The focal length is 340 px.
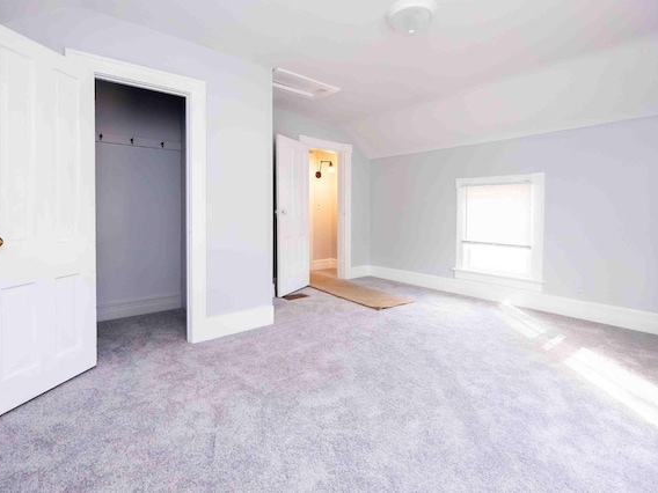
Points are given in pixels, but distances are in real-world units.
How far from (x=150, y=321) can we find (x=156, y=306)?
1.14 feet

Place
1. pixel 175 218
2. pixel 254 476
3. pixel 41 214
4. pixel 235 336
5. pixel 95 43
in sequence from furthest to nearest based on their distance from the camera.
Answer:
pixel 175 218 → pixel 235 336 → pixel 95 43 → pixel 41 214 → pixel 254 476

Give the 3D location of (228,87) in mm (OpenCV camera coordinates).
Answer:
(-851, -1345, 2862)

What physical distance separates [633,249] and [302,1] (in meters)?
3.54

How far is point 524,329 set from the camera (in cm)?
326

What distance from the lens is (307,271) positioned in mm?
4980

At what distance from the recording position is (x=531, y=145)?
390cm

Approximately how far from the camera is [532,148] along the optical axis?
12.8 ft

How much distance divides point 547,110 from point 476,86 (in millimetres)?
738

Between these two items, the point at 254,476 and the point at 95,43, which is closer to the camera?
the point at 254,476

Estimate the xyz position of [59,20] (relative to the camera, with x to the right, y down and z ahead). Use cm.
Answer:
(-171, -143, 211)

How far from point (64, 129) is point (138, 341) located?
1.68 m

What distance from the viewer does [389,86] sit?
3633 millimetres

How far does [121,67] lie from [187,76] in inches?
18.1

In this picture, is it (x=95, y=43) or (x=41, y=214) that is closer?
(x=41, y=214)

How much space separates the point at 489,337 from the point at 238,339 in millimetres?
2168

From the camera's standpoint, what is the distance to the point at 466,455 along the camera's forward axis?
1.53 metres

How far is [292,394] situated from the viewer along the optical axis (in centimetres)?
202

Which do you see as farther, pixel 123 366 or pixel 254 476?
pixel 123 366

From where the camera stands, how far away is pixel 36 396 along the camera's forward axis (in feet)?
6.21

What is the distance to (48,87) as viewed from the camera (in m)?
1.91

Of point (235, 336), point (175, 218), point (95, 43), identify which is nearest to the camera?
point (95, 43)

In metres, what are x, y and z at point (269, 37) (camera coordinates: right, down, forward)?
(-0.46, -1.60, 2.61)
